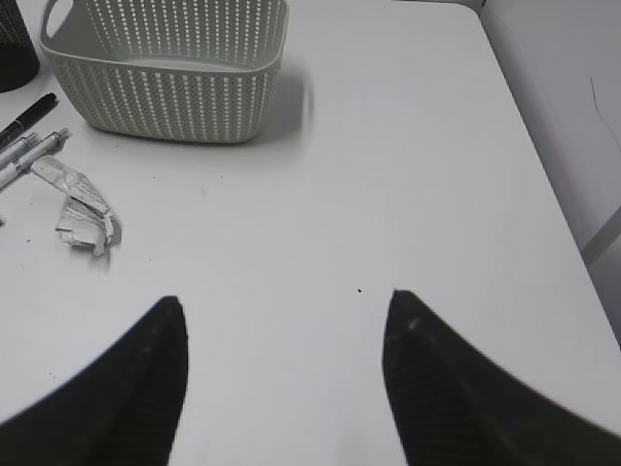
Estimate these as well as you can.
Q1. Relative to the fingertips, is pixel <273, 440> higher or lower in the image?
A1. Lower

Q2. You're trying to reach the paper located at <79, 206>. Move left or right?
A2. Left

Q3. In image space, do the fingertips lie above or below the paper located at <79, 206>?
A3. Below

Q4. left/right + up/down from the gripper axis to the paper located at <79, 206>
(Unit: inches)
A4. Left by 6.6 inches, down by 3.3 inches

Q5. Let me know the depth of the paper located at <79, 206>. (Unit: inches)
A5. About 16.4 inches

